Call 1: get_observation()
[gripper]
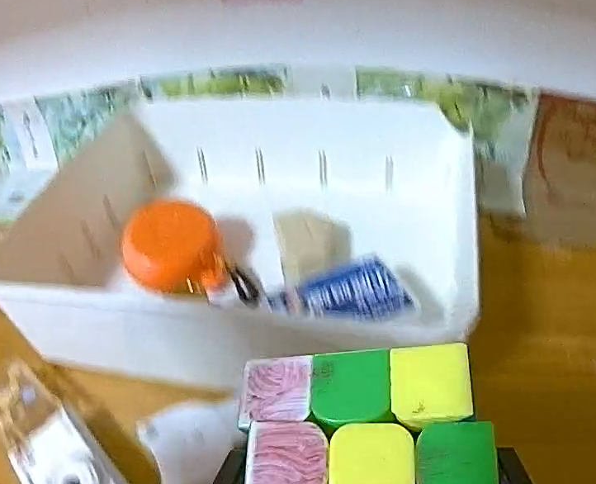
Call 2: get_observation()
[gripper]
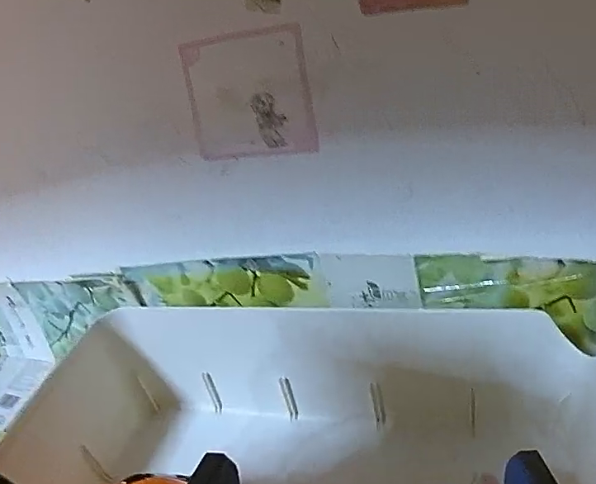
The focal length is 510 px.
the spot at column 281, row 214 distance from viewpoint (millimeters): 297
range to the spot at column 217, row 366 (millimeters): 329
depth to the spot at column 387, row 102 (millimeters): 244
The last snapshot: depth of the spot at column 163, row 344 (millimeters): 336
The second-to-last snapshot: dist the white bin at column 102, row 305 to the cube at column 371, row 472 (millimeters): 211
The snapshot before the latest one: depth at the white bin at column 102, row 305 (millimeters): 266
